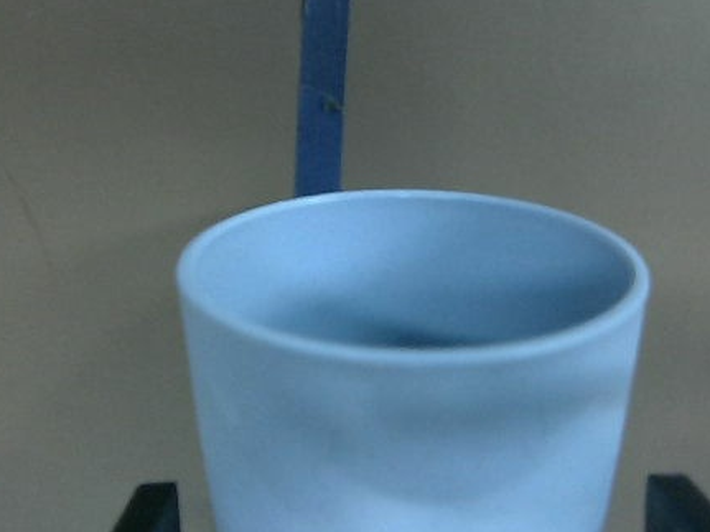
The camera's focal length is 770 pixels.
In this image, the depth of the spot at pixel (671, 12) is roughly seventeen centimetres.
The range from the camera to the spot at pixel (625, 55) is seventeen centimetres.
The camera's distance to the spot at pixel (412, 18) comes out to sixteen centimetres.
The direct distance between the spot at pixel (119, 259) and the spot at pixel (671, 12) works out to fourteen centimetres.
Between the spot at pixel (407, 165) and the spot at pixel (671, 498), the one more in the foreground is the spot at pixel (671, 498).
